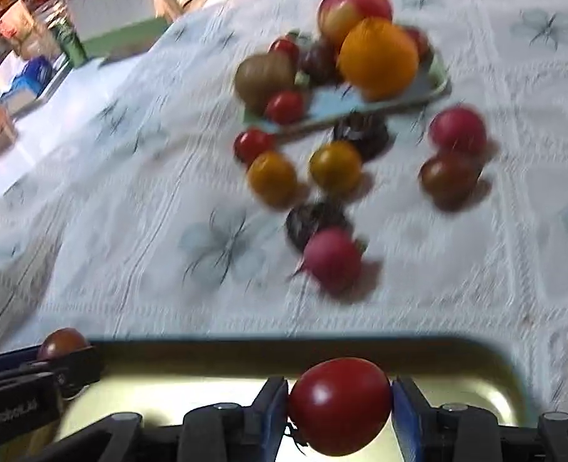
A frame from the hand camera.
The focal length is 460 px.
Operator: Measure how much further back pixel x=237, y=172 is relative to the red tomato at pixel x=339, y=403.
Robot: 28 cm
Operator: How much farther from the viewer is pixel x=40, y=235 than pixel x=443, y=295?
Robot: 14 cm
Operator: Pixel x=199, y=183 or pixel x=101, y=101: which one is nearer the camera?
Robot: Pixel x=199, y=183
